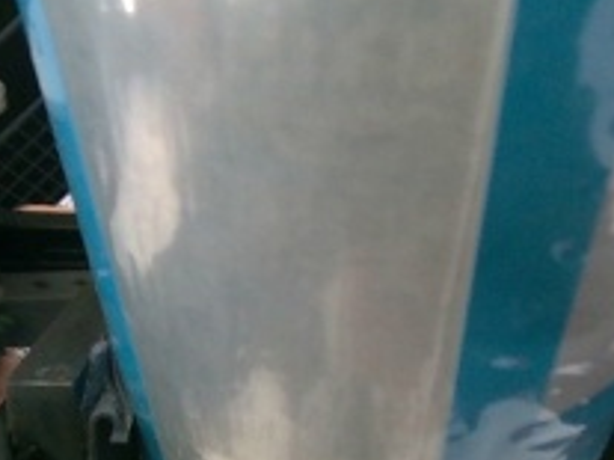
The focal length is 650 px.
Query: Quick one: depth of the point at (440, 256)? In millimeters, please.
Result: 48 millimeters
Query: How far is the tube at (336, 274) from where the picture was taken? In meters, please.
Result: 0.049 meters
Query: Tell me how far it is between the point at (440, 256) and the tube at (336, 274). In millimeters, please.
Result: 8 millimeters
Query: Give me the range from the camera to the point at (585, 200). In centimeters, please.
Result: 4.7 centimeters
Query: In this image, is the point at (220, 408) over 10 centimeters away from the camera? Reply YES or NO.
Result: NO
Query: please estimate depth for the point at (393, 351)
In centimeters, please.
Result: 5.3 centimeters
